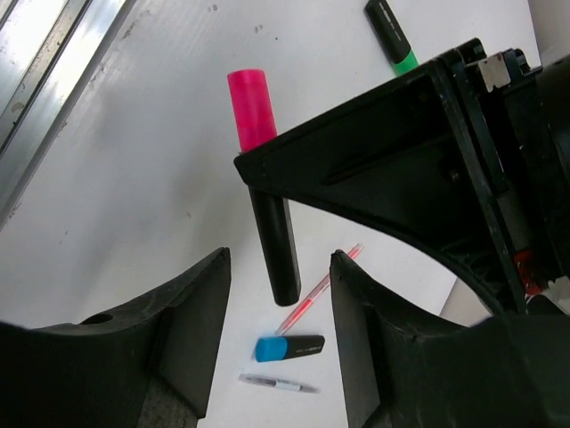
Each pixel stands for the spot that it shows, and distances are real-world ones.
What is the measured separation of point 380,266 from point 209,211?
0.290 metres

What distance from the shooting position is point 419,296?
60.7 centimetres

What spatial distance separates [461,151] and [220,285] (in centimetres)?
9.5

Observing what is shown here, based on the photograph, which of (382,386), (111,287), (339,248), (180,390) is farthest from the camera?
(339,248)

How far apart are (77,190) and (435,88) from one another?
0.229 metres

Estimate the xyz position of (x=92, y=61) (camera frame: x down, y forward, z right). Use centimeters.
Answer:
(-9.5, 22.0, -12.8)

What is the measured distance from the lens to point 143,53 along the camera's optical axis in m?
0.237

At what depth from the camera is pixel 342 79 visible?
35.8 centimetres

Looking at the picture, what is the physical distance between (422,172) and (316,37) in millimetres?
249

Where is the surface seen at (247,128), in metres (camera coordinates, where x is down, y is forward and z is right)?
(-0.033, 0.141, -0.019)

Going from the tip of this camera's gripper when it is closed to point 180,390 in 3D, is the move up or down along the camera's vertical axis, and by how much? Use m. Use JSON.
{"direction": "down", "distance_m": 0.025}

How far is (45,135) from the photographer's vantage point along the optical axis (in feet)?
0.707

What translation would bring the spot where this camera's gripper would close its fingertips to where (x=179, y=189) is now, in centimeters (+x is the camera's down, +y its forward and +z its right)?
(-3.7, 13.1, -8.5)

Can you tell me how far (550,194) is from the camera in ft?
0.361

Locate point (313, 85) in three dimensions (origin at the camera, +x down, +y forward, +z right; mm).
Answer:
(-122, 336, 20)

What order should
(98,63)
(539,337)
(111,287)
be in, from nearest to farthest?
(539,337) < (98,63) < (111,287)

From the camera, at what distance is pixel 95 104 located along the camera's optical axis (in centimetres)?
22.8

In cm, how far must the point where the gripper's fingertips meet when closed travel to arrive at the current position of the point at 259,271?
21.4

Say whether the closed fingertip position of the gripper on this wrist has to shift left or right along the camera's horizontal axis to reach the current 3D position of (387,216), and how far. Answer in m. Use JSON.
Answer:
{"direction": "right", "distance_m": 0.042}

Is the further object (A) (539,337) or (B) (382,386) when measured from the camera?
(B) (382,386)

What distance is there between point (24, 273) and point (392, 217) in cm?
23.8

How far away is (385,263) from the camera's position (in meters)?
0.506

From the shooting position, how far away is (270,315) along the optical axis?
0.384 m

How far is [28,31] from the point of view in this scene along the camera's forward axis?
0.198 meters

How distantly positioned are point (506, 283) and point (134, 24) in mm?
258

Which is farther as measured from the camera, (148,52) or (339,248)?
(339,248)

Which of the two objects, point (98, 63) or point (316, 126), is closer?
point (316, 126)
